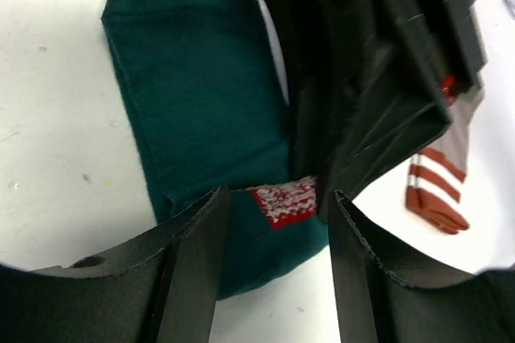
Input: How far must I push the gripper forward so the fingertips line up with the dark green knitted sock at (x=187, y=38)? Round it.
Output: 0.07 m
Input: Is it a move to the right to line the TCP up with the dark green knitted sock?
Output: no
